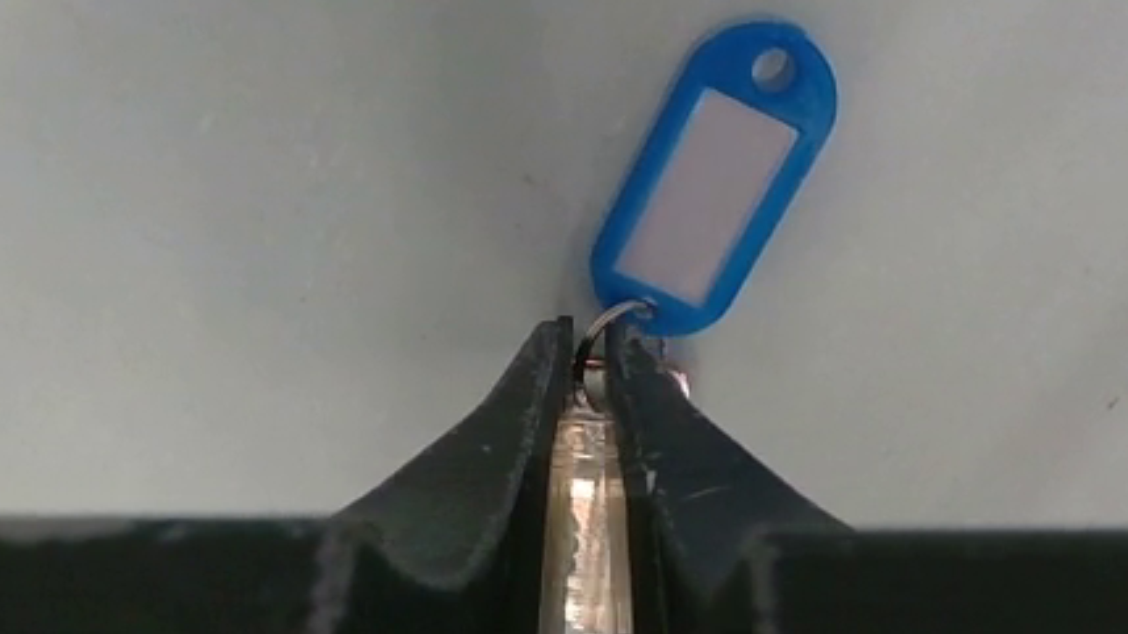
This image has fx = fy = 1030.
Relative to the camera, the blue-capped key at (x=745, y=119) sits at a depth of 14 centimetres.
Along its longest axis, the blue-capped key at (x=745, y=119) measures 5 centimetres.
